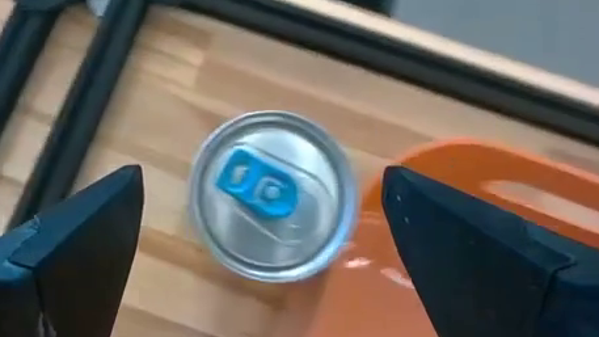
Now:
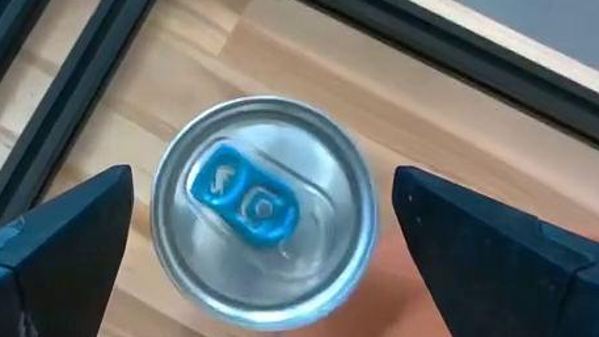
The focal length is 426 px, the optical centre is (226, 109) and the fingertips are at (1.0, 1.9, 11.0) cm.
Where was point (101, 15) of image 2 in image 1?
[88, 65]
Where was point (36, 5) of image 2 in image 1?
[27, 65]
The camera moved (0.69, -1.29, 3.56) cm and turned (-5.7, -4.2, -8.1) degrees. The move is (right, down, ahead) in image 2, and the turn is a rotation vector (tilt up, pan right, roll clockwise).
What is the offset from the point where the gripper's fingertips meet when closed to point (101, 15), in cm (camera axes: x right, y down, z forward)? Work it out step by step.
In image 1: (88, 65)
Lens distortion: small
Without the rotation = (88, 65) rotated by (5.7, 4.2, 8.1) degrees = (130, 6)
Parallax in x = 130 - 101 = 29 px
Pixels from centre = 130 - 226 = -96 px
Depth = (focal length · move right - pixels from centre · move ahead) / parallax = (426 · 0.69 - (-96) · 3.56) / 29 = (293.94 - (-341.76)) / 29 = 635.7 / 29 = 21.9 cm
Right of the camera = (x - centre x) · depth / focal length = (101 - 226) · 21.9 / 426 = -6.4 cm
Down from the camera = (y - centre y) · depth / focal length = (15 - 109) · 21.9 / 426 = -4.8 cm
Offset = (right, down, depth) - fingertips = (-6.4, -4.8, 21.9) - (1.0, 1.9, 11.0) = (-7.4, -6.7, 10.9) cm
Between the fingers? no
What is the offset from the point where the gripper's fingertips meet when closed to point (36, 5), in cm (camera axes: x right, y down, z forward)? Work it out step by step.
In image 1: (27, 65)
Lens distortion: small
Without the rotation = (27, 65) rotated by (5.7, 4.2, 8.1) degrees = (71, -2)
Parallax in x = 71 - 36 = 35 px
Pixels from centre = 71 - 226 = -155 px
Depth = (focal length · move right - pixels from centre · move ahead) / parallax = (426 · 0.69 - (-155) · 3.56) / 35 = (293.94 - (-551.8)) / 35 = 845.74 / 35 = 24.2 cm
Right of the camera = (x - centre x) · depth / focal length = (36 - 226) · 24.2 / 426 = -10.8 cm
Down from the camera = (y - centre y) · depth / focal length = (5 - 109) · 24.2 / 426 = -5.9 cm
Offset = (right, down, depth) - fingertips = (-10.8, -5.9, 24.2) - (1.0, 1.9, 11.0) = (-11.8, -7.8, 13.2) cm
Between the fingers? no
